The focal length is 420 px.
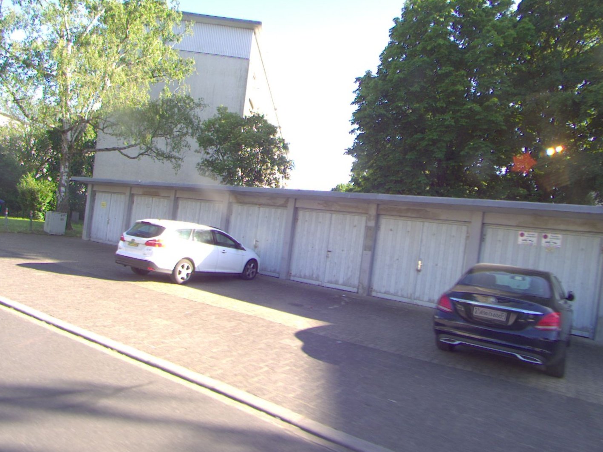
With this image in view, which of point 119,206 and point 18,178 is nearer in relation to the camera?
point 119,206

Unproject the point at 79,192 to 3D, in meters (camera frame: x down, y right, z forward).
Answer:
(-4.13, -28.50, 54.67)

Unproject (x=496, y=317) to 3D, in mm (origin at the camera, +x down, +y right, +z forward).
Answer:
(1173, 2600, 5507)

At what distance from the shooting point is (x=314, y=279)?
42.7 feet

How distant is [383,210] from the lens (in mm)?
11881

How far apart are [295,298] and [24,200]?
95.2ft

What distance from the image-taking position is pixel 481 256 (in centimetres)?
1045

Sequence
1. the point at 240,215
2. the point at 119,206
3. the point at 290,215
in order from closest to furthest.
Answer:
1. the point at 290,215
2. the point at 240,215
3. the point at 119,206

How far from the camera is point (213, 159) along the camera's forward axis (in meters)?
26.4

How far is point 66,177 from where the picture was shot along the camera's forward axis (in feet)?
69.8

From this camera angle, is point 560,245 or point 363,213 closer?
point 560,245

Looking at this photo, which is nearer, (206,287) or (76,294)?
(76,294)

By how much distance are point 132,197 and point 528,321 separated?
1656 centimetres

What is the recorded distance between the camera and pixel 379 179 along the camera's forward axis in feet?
67.7

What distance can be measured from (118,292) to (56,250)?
754 centimetres

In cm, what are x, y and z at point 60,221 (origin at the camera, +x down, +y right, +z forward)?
(-17, -1135, 2001)

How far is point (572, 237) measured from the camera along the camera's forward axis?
947 centimetres

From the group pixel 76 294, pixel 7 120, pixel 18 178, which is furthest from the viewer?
pixel 7 120

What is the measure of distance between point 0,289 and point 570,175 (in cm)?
1954

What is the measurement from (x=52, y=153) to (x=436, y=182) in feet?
192

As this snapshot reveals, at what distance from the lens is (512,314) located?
5.42 m

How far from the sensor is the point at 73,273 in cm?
1016

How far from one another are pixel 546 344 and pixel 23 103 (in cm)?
2355
